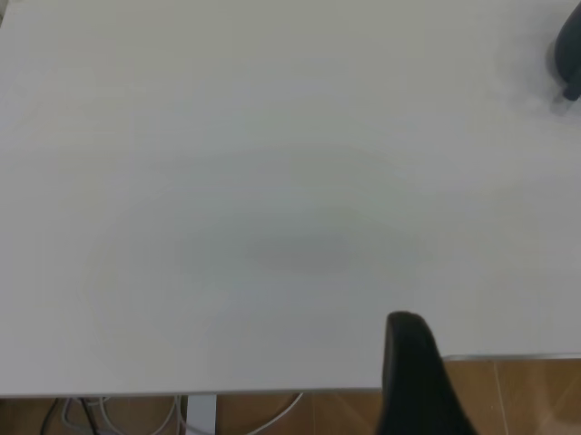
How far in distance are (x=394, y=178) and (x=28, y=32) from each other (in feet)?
1.29

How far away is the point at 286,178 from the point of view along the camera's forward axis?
1.629 ft

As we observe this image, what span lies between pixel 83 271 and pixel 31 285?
42 mm

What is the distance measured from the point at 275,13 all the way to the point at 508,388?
91.7 centimetres

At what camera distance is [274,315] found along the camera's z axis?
1.460 feet

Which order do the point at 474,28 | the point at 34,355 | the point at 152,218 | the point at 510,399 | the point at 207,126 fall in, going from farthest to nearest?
1. the point at 510,399
2. the point at 474,28
3. the point at 207,126
4. the point at 152,218
5. the point at 34,355

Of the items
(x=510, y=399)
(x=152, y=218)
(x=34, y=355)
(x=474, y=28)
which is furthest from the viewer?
(x=510, y=399)

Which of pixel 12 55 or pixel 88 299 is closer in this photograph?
pixel 88 299

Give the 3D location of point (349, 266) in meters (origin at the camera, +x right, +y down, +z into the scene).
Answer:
(0.044, 0.036, 0.462)

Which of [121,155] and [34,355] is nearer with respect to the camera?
[34,355]

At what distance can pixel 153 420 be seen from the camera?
110.6 cm

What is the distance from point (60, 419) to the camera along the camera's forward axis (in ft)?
3.68

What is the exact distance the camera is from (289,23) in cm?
57.0

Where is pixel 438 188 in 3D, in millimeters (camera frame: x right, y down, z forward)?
(125, -31, 492)

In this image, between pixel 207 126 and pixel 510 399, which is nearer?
pixel 207 126

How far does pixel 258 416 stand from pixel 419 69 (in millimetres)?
805

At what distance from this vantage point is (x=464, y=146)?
20.08 inches

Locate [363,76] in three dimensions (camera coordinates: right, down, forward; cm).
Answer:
(6.5, -14.4, 54.3)

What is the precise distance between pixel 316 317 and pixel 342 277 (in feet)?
0.13

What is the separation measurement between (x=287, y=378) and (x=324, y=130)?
22.8 cm

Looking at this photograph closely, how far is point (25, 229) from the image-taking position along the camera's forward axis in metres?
0.47

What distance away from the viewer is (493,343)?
1.431ft

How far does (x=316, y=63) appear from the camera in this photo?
0.55 meters
